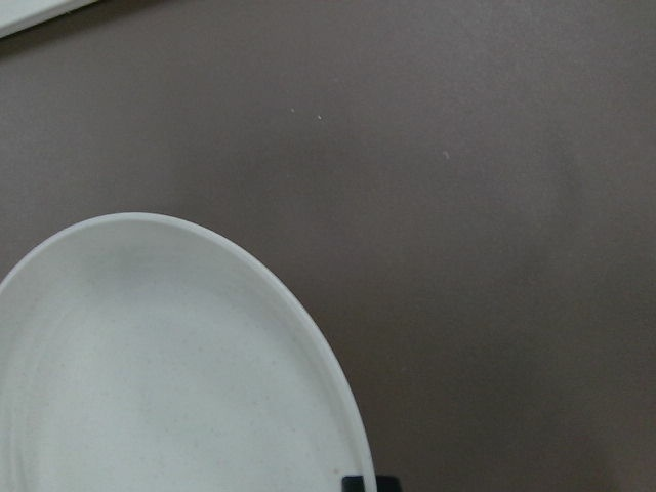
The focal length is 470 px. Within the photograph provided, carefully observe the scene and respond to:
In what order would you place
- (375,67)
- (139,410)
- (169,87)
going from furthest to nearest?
1. (169,87)
2. (375,67)
3. (139,410)

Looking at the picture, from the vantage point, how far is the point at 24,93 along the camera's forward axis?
28.3cm

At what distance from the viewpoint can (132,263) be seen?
207 mm

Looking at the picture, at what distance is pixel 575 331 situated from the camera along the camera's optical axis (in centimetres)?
18.8

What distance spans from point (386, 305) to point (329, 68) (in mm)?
120

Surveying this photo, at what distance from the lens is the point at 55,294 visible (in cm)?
21.3

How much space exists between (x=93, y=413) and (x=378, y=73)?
0.205 meters

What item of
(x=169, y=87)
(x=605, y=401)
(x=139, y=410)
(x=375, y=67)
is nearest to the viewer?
(x=605, y=401)

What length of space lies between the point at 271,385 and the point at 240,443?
2.7cm

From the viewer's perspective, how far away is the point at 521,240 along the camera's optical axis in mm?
199

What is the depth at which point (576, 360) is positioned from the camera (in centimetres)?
18.6

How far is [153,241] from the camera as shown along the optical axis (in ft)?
0.666

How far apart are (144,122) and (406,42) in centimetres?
14.4

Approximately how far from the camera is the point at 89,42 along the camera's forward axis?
276mm

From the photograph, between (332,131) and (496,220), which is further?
(332,131)

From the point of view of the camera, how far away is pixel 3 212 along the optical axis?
0.893 feet

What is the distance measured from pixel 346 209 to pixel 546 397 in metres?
0.114

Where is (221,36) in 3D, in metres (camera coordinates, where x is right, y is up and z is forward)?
(-0.057, 0.111, 0.253)

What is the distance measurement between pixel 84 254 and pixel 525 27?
8.70 inches

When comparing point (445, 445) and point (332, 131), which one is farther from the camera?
point (332, 131)

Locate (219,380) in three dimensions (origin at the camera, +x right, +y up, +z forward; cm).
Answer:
(-4.6, -5.7, 19.8)

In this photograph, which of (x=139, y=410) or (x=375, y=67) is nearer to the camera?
(x=139, y=410)

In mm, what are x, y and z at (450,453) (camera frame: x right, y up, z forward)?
(49, -85, 192)
